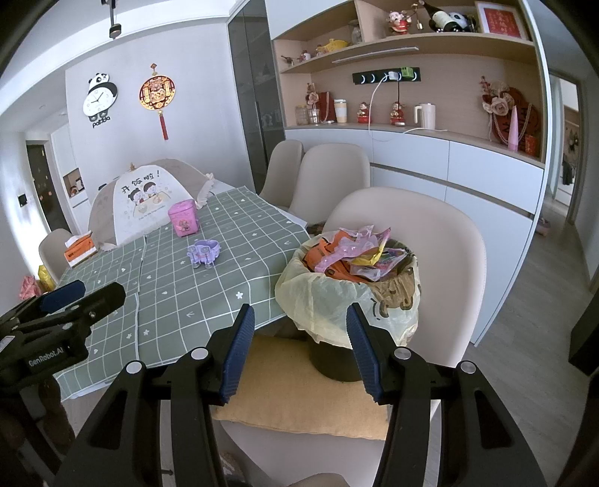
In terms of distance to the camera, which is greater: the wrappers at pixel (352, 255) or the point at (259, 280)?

The point at (259, 280).

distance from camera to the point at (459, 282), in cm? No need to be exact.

Approximately 34 centimeters.

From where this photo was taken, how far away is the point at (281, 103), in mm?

Approximately 1496 millimeters.

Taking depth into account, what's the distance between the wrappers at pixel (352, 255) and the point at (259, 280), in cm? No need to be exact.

Approximately 19 centimeters.

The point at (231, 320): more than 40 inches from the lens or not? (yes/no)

No.

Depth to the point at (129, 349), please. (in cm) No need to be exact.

Approximately 30 centimeters.

